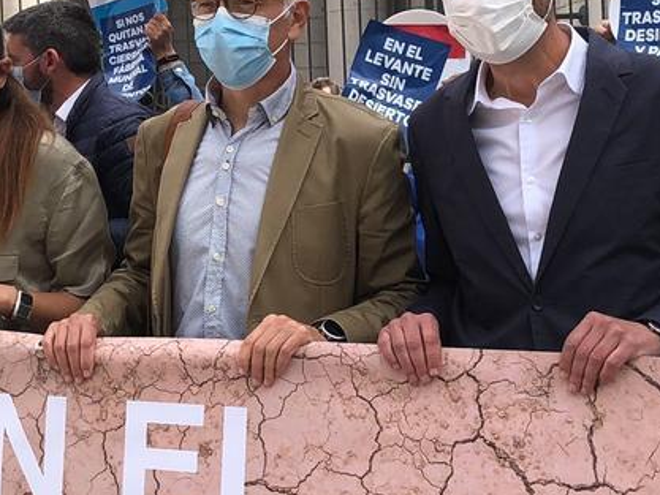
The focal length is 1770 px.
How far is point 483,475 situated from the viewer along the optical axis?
3.11m

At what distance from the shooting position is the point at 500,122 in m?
3.64

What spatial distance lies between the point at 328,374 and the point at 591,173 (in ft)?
2.19

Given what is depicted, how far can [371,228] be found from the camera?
3.72 meters

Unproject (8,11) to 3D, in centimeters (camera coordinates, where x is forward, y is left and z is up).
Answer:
(2155, 397, 291)

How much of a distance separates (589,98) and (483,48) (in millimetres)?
236

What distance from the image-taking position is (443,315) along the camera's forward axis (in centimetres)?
363

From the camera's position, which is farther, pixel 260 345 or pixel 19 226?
pixel 19 226

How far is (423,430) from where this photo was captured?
124 inches

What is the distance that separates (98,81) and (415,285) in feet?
7.65

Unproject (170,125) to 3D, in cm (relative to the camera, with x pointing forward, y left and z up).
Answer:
(405, 37, 28)

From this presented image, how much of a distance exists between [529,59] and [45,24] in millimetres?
2705

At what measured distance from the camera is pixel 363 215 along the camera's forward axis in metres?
3.72

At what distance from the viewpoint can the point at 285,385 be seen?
10.7ft

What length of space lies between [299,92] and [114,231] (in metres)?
1.24

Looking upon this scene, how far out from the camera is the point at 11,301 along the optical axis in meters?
3.65

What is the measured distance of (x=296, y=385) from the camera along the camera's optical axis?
325cm

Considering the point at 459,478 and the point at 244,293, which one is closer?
the point at 459,478

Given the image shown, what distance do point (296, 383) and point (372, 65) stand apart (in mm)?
3532

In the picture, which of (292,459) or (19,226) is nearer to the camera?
(292,459)

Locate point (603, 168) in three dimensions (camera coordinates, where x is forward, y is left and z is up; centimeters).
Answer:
(346, -53, 15)
